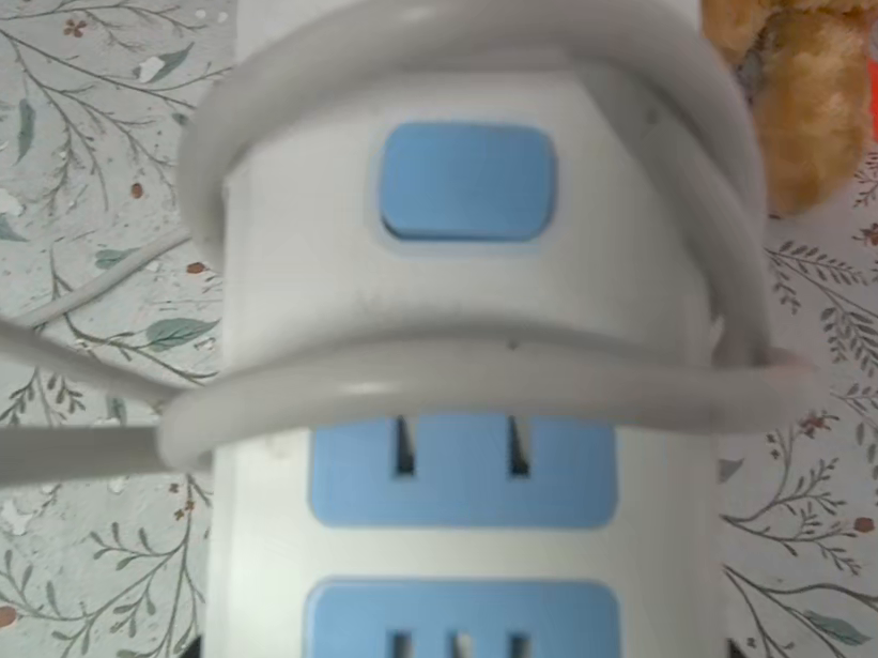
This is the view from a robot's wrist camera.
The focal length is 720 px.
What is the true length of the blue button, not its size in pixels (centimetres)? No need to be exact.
2 centimetres.

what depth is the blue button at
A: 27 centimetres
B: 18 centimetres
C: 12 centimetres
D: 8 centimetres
D: 8 centimetres

